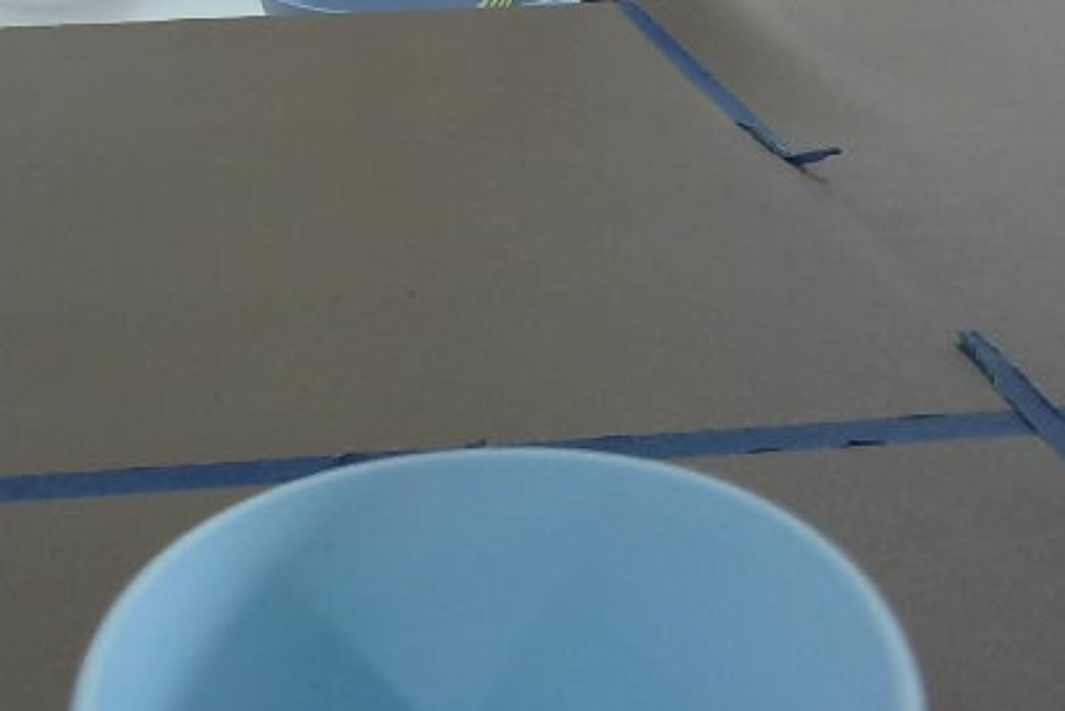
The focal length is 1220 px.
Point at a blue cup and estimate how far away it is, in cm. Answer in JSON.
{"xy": [465, 662], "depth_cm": 17.5}
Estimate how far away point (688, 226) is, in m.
0.395
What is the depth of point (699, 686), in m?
0.162
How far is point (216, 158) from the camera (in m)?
0.456
